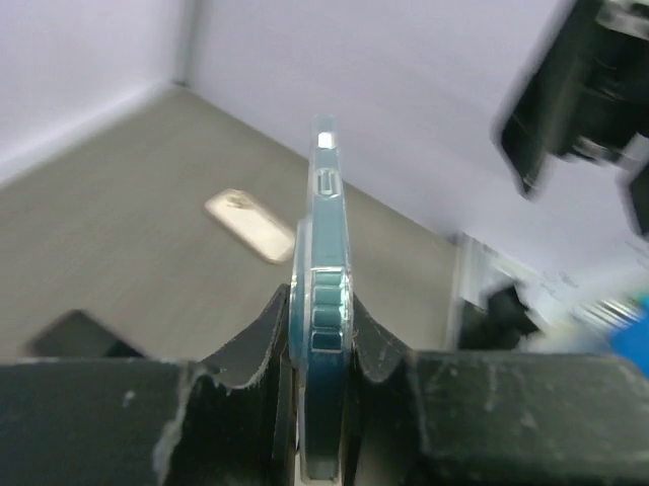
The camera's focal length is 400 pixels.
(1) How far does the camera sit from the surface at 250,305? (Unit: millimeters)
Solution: That's 573 millimeters.
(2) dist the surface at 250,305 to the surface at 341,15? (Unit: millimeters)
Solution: I get 532 millimeters.
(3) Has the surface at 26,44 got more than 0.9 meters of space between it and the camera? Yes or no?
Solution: no
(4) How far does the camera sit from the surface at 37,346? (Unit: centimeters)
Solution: The camera is 42.9 centimeters from the surface at 37,346.
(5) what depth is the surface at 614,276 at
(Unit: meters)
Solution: About 0.508 meters.
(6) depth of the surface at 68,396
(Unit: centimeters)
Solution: Around 3.2 centimeters.
